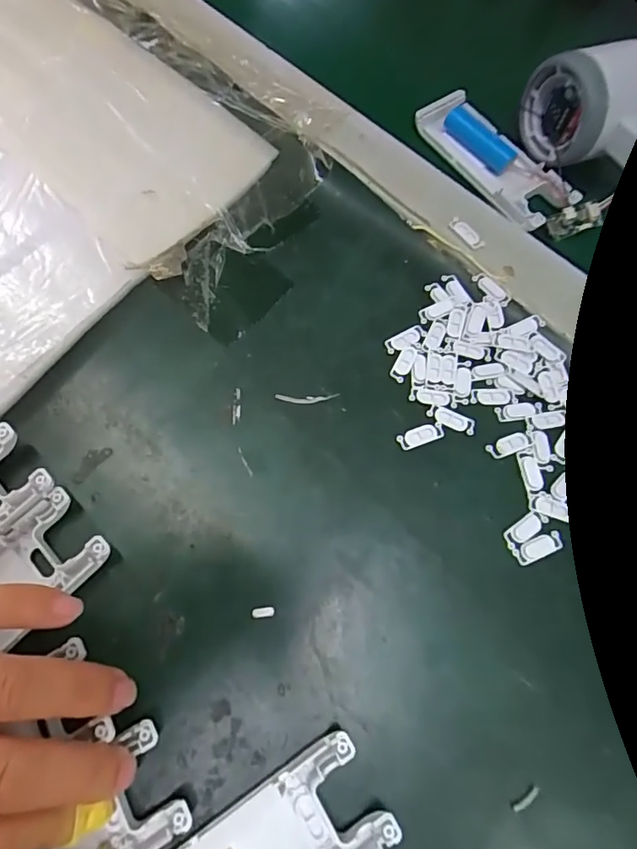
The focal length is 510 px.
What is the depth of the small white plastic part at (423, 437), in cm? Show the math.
Edge pixels: (398, 444), (441, 428)
Physical span ≈ 2.3 cm
Span in pixels = sqrt((441 - 398)^2 + (444 - 428)^2) = 46 px
Depth = focal length * physical span / span in pixels = 510 * 2.3 / 46 = 25.5 cm
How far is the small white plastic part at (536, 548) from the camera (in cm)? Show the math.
Edge pixels: (516, 557), (559, 538)
Physical span ≈ 2.2 cm
Span in pixels = sqrt((559 - 516)^2 + (557 - 538)^2) = 47 px
Depth = focal length * physical span / span in pixels = 510 * 2.2 / 47 = 23.9 cm
